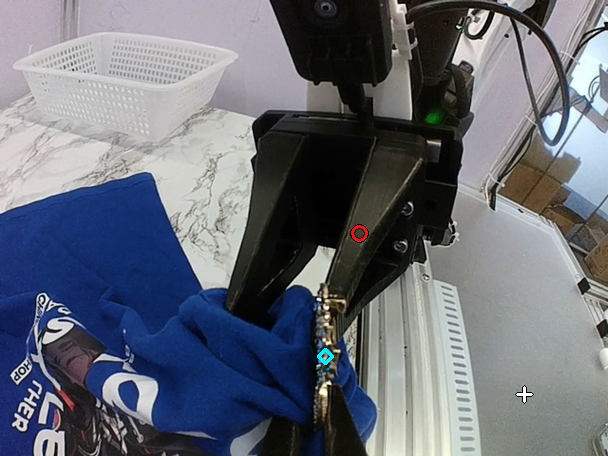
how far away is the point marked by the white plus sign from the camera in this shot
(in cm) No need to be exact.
The depth is 29 centimeters.
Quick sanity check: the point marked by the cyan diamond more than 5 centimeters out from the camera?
yep
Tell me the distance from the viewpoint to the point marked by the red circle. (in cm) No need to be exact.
About 10 centimeters.
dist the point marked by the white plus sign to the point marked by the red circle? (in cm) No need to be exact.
Somewhere around 36 centimeters.
